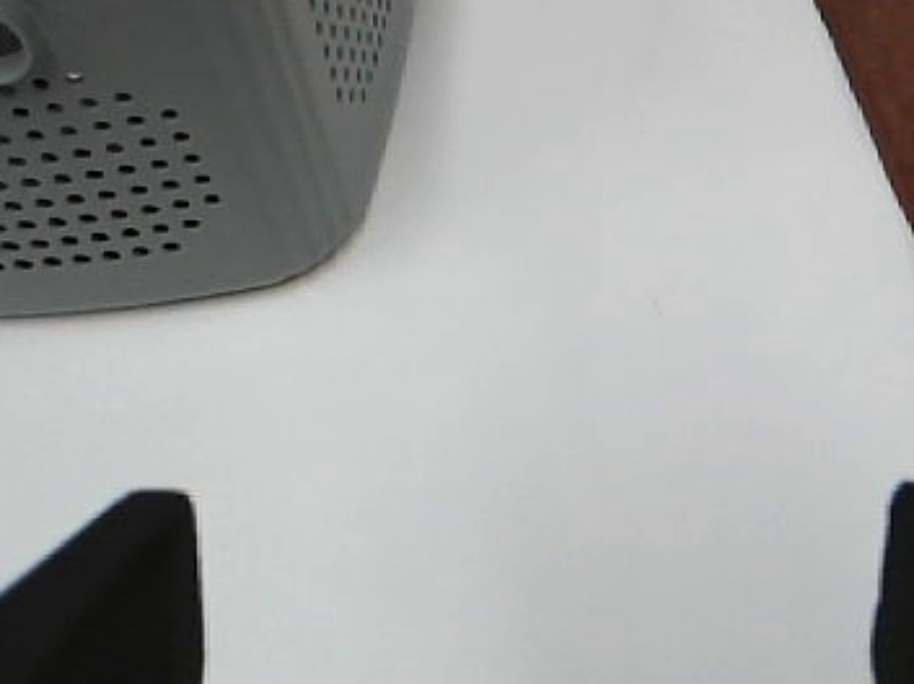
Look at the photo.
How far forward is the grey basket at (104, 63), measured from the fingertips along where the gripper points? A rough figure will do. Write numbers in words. twenty-seven centimetres
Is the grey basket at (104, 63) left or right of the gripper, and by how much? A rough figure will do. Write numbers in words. left by twelve centimetres
